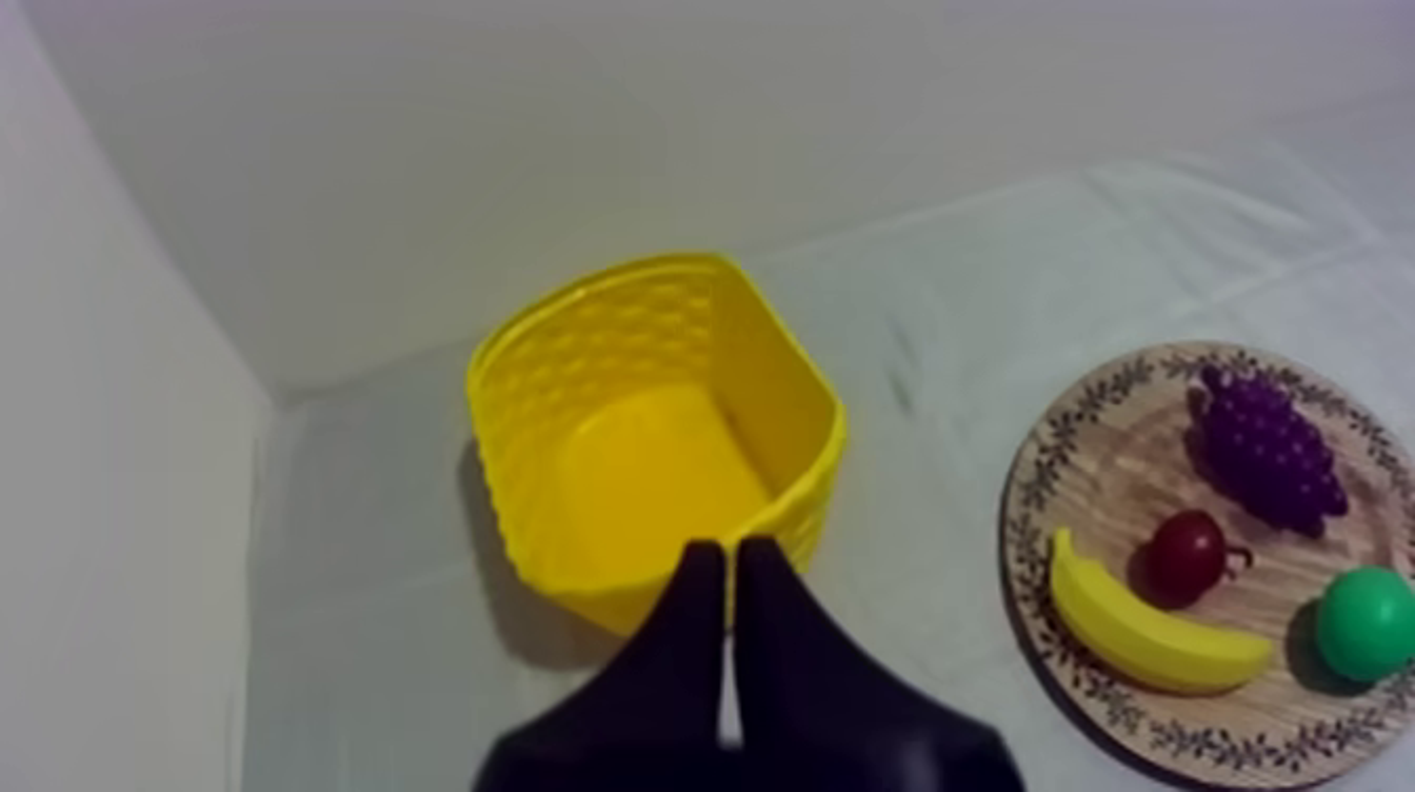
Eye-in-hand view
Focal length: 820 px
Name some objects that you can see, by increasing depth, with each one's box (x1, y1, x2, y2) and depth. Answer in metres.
- green ball: [1316, 567, 1415, 682], 0.323 m
- yellow toy banana: [1051, 529, 1274, 695], 0.365 m
- red toy cherry: [1145, 510, 1253, 605], 0.395 m
- purple toy grape bunch: [1200, 364, 1348, 537], 0.424 m
- brown patterned plate: [1000, 343, 1415, 788], 0.489 m
- yellow plastic basket: [467, 255, 846, 634], 0.595 m

